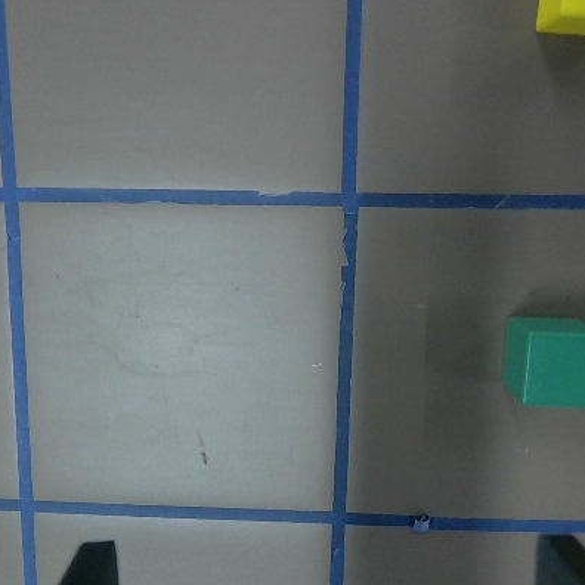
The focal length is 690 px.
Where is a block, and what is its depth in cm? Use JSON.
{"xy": [554, 356], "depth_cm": 43.3}
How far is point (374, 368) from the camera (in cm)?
49.7
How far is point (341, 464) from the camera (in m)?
0.52
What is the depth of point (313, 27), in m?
0.45
